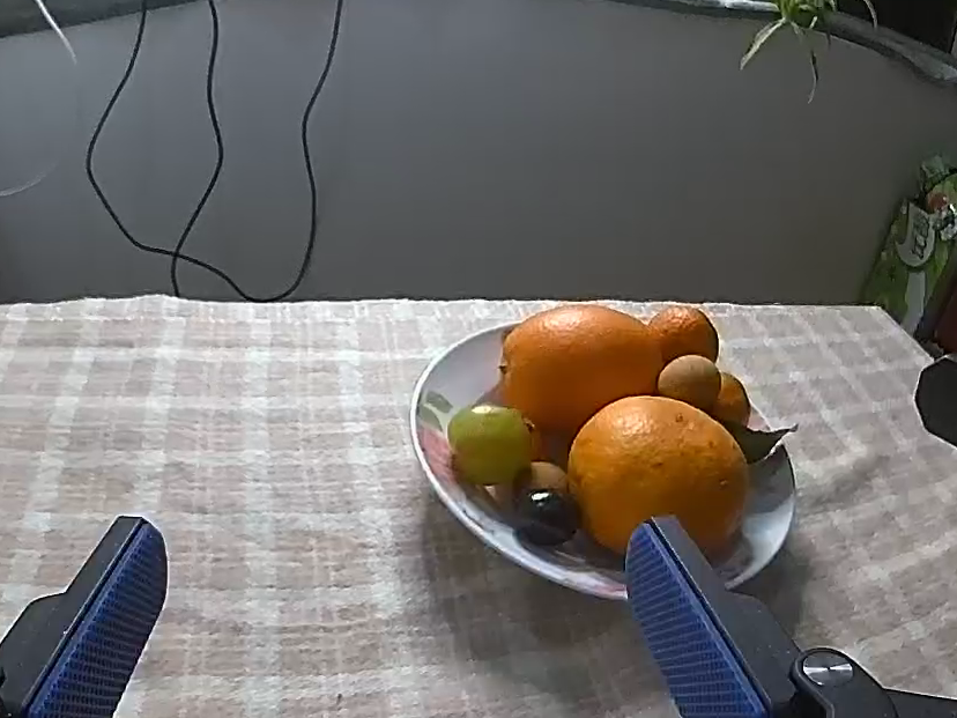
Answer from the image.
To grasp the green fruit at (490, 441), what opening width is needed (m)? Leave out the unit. 0.033
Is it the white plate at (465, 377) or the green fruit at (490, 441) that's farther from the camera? white plate
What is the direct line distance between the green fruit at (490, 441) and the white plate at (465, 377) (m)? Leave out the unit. 0.066
